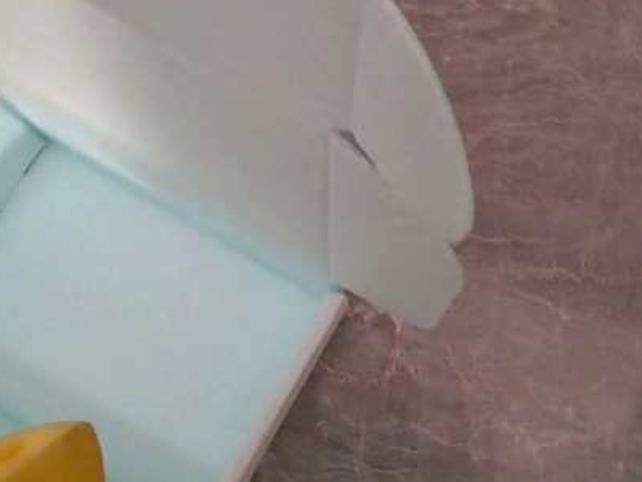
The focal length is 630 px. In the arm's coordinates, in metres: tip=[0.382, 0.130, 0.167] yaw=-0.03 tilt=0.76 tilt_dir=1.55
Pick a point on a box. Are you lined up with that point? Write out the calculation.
Box: at (106, 296)
Going straight down, the gripper lands at: (390, 423)
Gap right in the picture ~ -0.112 m
Gap up in the picture ~ 0.048 m
Picture right, in the arm's axes = (cos(yaw), sin(yaw)) = (cos(-0.03), sin(-0.03)) = (1.000, -0.030)
Picture up, in the arm's axes = (-sin(yaw), cos(yaw)) = (0.030, 1.000)
Move = gap right * picture right + gap up * picture up = -0.112 * (1.000, -0.030) + 0.048 * (0.030, 1.000) = (-0.111, 0.051) m
Target = tip + move = (0.382, 0.130) + (-0.111, 0.051) = (0.271, 0.181) m
Length of the move = sqrt((-0.111)**2 + 0.051**2) = 0.122 m
Lined up (within 0.02 m)? 0.122 >= 0.02, so no
